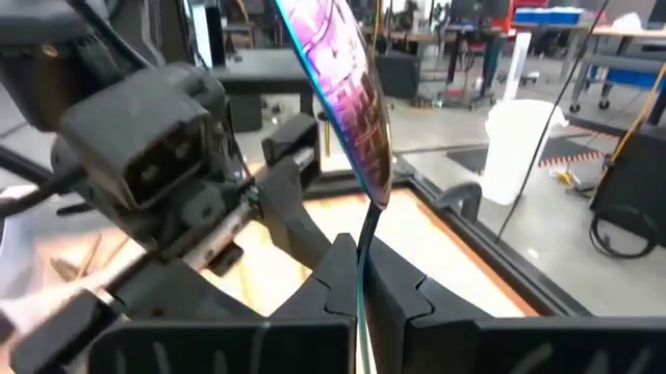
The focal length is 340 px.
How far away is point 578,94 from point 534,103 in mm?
2625

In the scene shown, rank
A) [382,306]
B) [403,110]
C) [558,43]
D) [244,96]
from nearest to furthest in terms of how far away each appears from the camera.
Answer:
[382,306]
[244,96]
[403,110]
[558,43]

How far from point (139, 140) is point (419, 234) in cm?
44.2

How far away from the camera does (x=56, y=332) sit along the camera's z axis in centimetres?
12.8

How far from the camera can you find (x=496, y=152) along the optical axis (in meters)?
2.16

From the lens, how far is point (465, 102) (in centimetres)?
427.1

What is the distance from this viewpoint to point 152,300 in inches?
5.62

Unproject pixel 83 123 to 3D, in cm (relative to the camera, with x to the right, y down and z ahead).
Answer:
(-9.6, -2.6, 12.9)

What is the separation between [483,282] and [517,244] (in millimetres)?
1699

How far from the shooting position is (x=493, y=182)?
7.369 feet

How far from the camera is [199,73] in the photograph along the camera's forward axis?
157 millimetres

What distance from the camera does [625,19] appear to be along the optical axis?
3.53 meters

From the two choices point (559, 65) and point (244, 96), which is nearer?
point (244, 96)

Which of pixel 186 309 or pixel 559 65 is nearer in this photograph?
pixel 186 309

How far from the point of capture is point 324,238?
176 mm

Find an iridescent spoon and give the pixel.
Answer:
[349, 83]

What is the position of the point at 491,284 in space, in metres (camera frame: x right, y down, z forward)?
(0.201, 0.119, 0.417)

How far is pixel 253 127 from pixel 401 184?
114.87 inches
